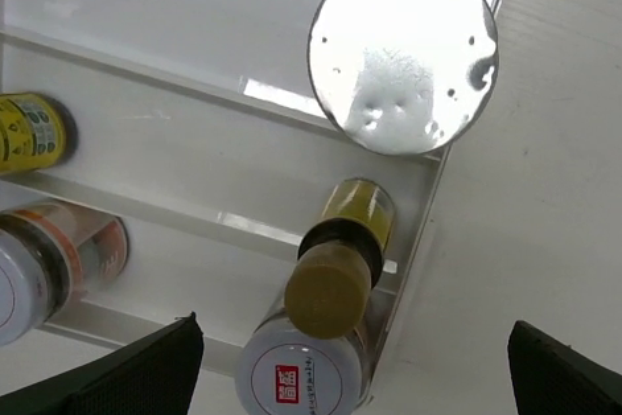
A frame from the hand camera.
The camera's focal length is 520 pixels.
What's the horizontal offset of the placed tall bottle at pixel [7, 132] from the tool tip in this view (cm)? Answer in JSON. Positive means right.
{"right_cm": -17.9}
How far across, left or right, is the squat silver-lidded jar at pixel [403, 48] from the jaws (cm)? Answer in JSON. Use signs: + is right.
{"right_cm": 1.4}
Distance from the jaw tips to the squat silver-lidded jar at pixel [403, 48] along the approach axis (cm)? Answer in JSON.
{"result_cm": 6.4}
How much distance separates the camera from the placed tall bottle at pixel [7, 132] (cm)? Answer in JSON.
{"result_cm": 25.6}
